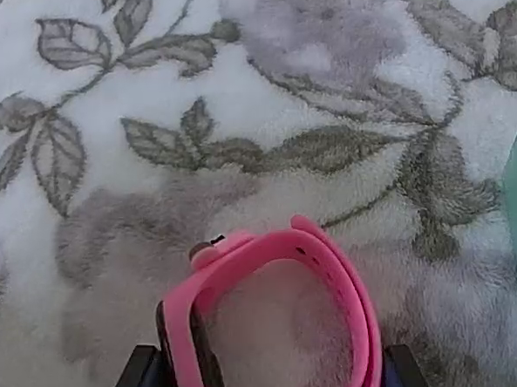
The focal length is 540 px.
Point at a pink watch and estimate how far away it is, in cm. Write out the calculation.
Position in the image: (223, 262)
Edges: (172, 384), (378, 333)
Apparent size = √((378 − 172)² + (384 − 333)²) = 212 px
True size ≈ 4.7 cm
Distance from the camera = focal length × true size ÷ apparent size = 540 × 4.7 ÷ 212 = 12.0 cm
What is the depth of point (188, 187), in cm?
15.5
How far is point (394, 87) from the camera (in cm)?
16.4
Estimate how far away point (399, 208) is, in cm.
14.3
